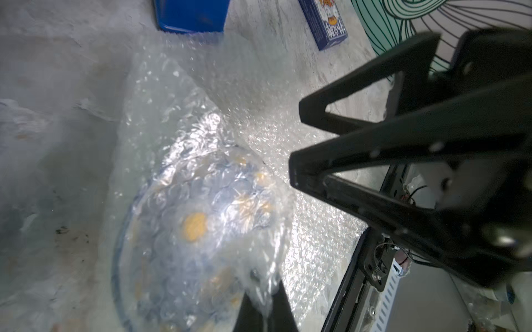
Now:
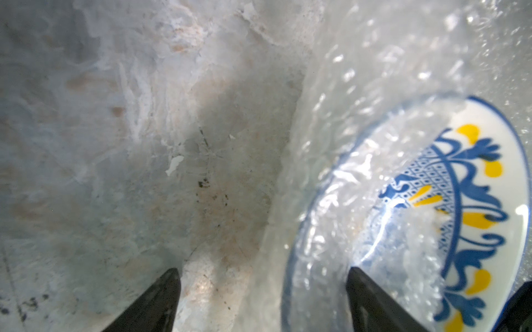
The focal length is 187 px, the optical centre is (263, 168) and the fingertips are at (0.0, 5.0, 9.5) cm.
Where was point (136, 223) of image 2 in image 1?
out of view
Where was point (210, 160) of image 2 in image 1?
[66, 211]
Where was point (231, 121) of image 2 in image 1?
[82, 178]
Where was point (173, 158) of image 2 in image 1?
[26, 217]
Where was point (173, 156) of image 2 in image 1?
[26, 216]
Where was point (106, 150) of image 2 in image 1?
out of view
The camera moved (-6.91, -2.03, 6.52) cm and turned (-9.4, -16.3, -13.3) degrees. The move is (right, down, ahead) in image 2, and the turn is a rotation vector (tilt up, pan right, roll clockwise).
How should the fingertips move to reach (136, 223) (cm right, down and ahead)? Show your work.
Same point in image 1: out of view, so can't triangulate
Estimated depth ≈ 9.5 cm
Right of the camera = (x − centre x) × depth ÷ focal length = (136 − 263) × 9.5 ÷ 187 = -6.5 cm
Down from the camera = (y − centre y) × depth ÷ focal length = (223 − 168) × 9.5 ÷ 187 = 2.8 cm
Offset = (right, down, depth) − fingertips = (-6.5, 2.8, 9.5) − (0.0, 5.0, 9.5) = (-6.5, -2.2, 0.0) cm
If I closed now, would that point be between the fingertips? no
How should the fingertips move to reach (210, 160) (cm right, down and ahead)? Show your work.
Same point in image 1: (66, 211)
Lens distortion: small
With the camera's turn undone = (66, 211) rotated by (9.4, 16.3, 13.3) degrees = (154, 143)
Shift in x = 154 − 210 = -56 px
Pixels from centre = 154 − 263 = -109 px
Depth = (focal length × move right − pixels from centre × move ahead) ÷ shift = (187 × (-6.91) − (-109) × 6.52) ÷ (-56) = (-1292.17 − (-710.68)) ÷ (-56) = -581.49 ÷ (-56) = 10.4 cm
Right of the camera = (x − centre x) × depth ÷ focal length = (210 − 263) × 10.4 ÷ 187 = -2.9 cm
Down from the camera = (y − centre y) × depth ÷ focal length = (160 − 168) × 10.4 ÷ 187 = -0.4 cm
Offset = (right, down, depth) − fingertips = (-2.9, -0.4, 10.4) − (0.0, 5.0, 9.5) = (-2.9, -5.4, 0.9) cm
If I closed now, would that point be between the fingertips? no
